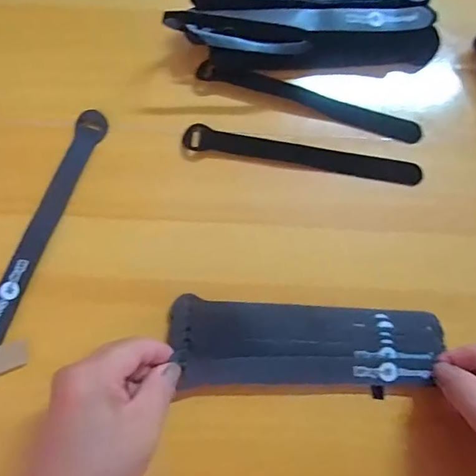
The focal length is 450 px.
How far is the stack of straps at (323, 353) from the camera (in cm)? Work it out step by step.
Edges: (167, 342), (443, 351)
True span ≈ 20.4 cm
Apparent span = √((443 − 167)² + (351 − 342)²) = 276 px
Distance from the camera = focal length × true span / apparent span = 450 × 20.4 / 276 = 33.3 cm
